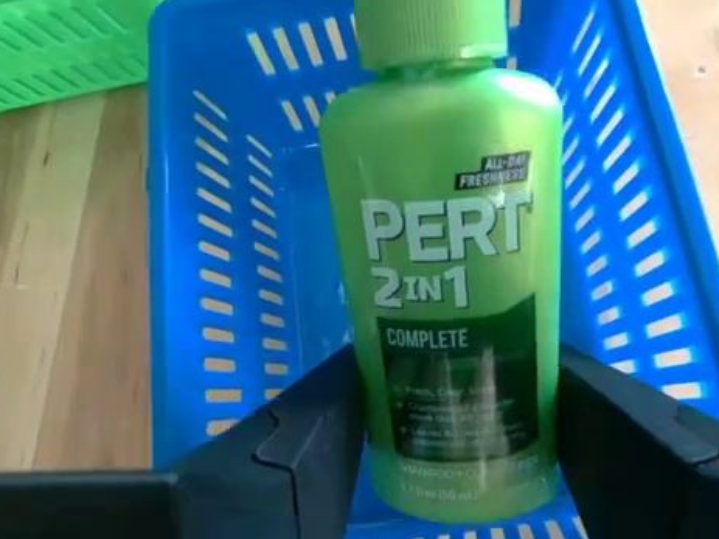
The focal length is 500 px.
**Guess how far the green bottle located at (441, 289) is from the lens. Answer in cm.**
It's about 7.7 cm away.

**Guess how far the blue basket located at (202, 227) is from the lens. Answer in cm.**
It's about 12.8 cm away.

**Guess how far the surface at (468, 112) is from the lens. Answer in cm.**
It's about 6.9 cm away.

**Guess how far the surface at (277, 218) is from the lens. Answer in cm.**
It's about 16.1 cm away.

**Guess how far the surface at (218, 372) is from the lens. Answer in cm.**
It's about 12.1 cm away.

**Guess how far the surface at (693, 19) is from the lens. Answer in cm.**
It's about 16.3 cm away.

